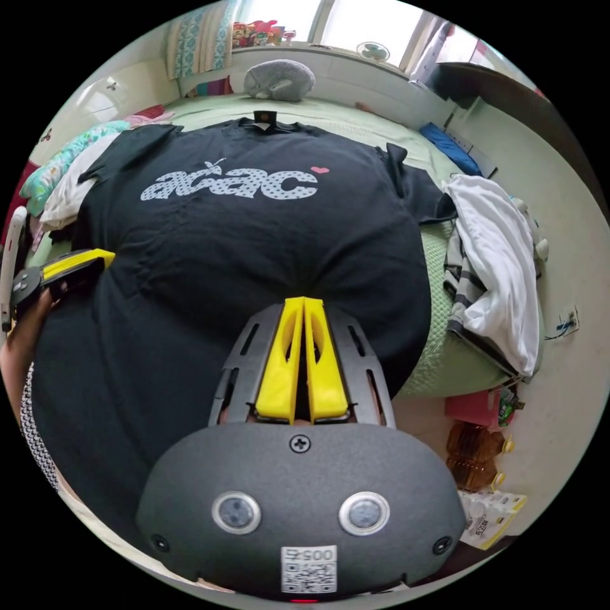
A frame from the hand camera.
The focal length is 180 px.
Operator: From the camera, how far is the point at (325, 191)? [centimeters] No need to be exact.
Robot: About 19cm.
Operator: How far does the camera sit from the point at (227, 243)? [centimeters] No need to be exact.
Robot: Somewhere near 15cm.
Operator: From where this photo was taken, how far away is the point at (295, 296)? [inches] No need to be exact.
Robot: About 6in.
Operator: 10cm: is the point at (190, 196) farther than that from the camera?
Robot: yes
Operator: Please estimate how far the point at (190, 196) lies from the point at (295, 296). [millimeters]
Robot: It's about 199mm.
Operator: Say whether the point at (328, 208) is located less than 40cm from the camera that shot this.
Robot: yes
